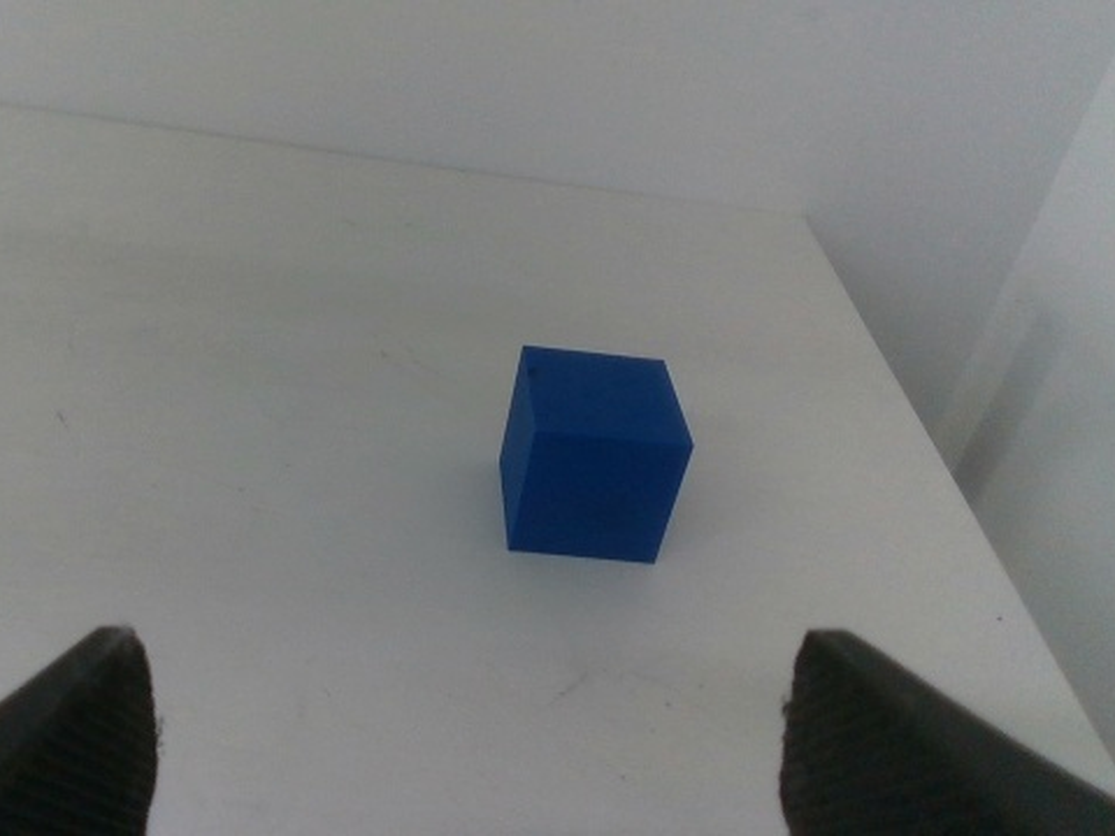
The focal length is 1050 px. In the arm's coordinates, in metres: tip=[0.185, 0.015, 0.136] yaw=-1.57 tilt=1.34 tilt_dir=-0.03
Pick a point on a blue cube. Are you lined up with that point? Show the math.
Blue cube: pixel (595, 451)
Where the gripper would land if it went straight down: below the image
Error right in the image ≈ 0.060 m
Error up in the image ≈ 0.189 m
Image right, in the arm's axes = (cos(yaw), sin(yaw)) = (cos(-1.57), sin(-1.57)) = (0.001, -1.000)
Image up, in the arm's axes = (-sin(yaw), cos(yaw)) = (1.000, 0.001)
Move = error right × image right + error up × image up = 0.060 × (0.001, -1.000) + 0.189 × (1.000, 0.001) = (0.189, -0.060) m
Goal = tip + move = (0.185, 0.015) + (0.189, -0.060) = (0.374, -0.045) m
Length of the move = √(0.189² + (-0.060)²) = 0.198 m
Lined up (within 0.02 m)? 0.198 ≥ 0.02, so no
